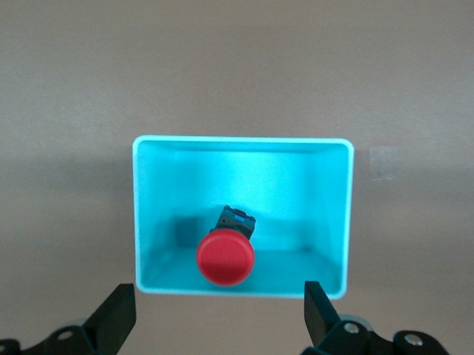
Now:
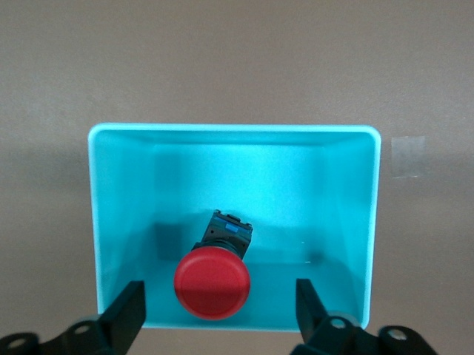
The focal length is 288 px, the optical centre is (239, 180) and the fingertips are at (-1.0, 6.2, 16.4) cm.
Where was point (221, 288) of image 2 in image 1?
[232, 261]
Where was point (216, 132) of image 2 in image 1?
[228, 142]
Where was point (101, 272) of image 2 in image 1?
[140, 251]
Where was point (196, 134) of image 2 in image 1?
[213, 143]
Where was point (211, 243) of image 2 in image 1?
[224, 228]
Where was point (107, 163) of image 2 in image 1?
[145, 166]
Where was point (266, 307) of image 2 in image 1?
[266, 280]
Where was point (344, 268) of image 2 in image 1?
[328, 253]
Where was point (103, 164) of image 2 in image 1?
[142, 166]
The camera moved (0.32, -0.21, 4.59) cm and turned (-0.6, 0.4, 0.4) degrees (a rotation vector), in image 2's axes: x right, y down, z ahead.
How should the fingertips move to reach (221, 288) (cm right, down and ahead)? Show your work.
In image 1: (232, 261)
Lens distortion: small
With the camera's turn undone = (232, 261) rotated by (0.6, -0.4, -0.4) degrees = (231, 258)
Shift in y = 258 - 288 = -30 px
Pixels from centre = 258 - 180 = 78 px
Depth = (focal length · move down - pixels from centre · move ahead) / shift = (288 · (-0.21) - 78 · 4.59) / (-30) = (-60.48 - 358.02) / (-30) = -418.5 / (-30) = 13.9 cm
Right of the camera = (x - centre x) · depth / focal length = (221 - 239) · 13.9 / 288 = -0.9 cm
Down from the camera = (y - centre y) · depth / focal length = (288 - 180) · 13.9 / 288 = 5.2 cm
From the fingertips = (right, down, depth) - fingertips = (-0.9, 5.2, 13.9) - (-1.0, 6.2, 16.4) = (0.1, -1.0, -2.5) cm
Is that point where the fingertips would close? maybe
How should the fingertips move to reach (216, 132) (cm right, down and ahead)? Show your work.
In image 1: (228, 142)
Lens distortion: small
With the camera's turn undone = (228, 142) rotated by (0.6, -0.4, -0.4) degrees = (226, 139)
Shift in x = 226 - 216 = 10 px
Pixels from centre = 226 - 239 = -13 px
Depth = (focal length · move right - pixels from centre · move ahead) / shift = (288 · 0.32 - (-13) · 4.59) / 10 = (92.16 - (-59.67)) / 10 = 151.83 / 10 = 15.2 cm
Right of the camera = (x - centre x) · depth / focal length = (216 - 239) · 15.2 / 288 = -1.2 cm
Down from the camera = (y - centre y) · depth / focal length = (132 - 180) · 15.2 / 288 = -2.5 cm
From the fingertips = (right, down, depth) - fingertips = (-1.2, -2.5, 15.2) - (-1.0, 6.2, 16.4) = (-0.2, -8.7, -1.2) cm
Is that point where the fingertips would close? no
